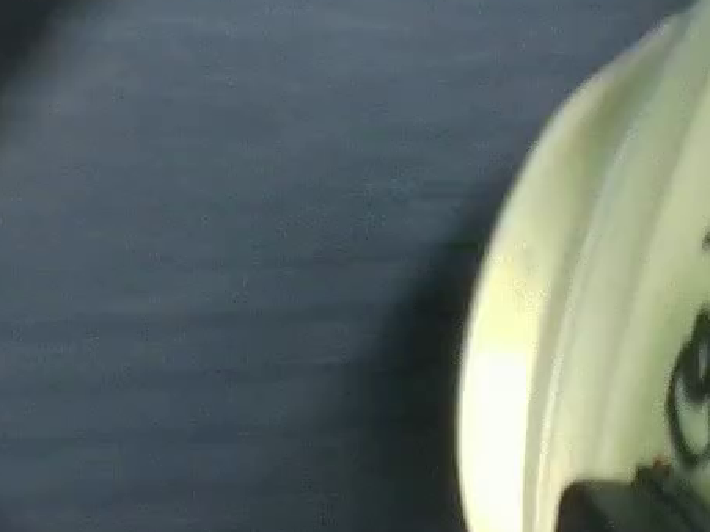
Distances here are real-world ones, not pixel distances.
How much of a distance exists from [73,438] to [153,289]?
0.031 metres

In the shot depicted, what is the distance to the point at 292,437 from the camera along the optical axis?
0.259m

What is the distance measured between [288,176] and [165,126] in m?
0.024

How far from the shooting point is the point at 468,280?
0.852ft

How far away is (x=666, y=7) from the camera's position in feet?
0.845

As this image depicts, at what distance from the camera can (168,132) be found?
0.245 meters

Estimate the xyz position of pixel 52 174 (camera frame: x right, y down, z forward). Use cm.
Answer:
(-5.2, -1.6, 24.3)

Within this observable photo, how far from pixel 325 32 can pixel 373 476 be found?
8.1 cm

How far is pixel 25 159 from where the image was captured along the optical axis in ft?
0.790

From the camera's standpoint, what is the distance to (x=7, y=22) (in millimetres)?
236

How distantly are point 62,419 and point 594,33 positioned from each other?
0.116 m

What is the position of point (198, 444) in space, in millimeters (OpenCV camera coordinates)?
(-28, 32, 256)

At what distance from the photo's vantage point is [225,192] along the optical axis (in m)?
0.249

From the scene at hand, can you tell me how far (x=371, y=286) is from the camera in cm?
25.7

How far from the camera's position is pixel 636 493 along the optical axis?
4.58 inches

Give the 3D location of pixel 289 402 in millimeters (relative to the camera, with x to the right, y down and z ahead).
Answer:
(-12, 25, 257)

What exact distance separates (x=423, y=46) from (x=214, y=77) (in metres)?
0.037
